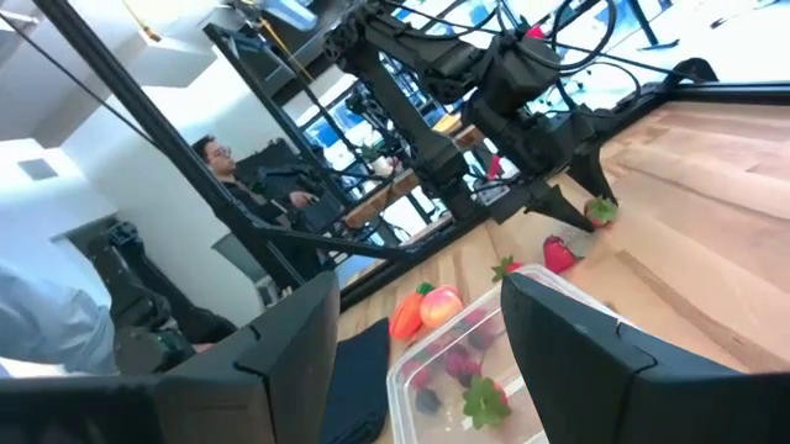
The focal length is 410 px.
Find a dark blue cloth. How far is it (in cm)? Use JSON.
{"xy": [354, 411], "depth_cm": 45.7}
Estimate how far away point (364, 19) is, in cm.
60.1
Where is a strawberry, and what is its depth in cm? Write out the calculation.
Position in the image: (561, 259)
Edge pixels: (544, 240), (566, 268)
Size in the image = √((566 − 544)² + (268 − 240)²) = 36 px
True size ≈ 4.2 cm
Depth = focal length × true size / size in the image = 410 × 4.2 / 36 = 47.8 cm
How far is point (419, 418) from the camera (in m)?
0.31
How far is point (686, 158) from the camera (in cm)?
47.6
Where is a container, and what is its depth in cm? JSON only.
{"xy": [473, 334], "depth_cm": 37.1}
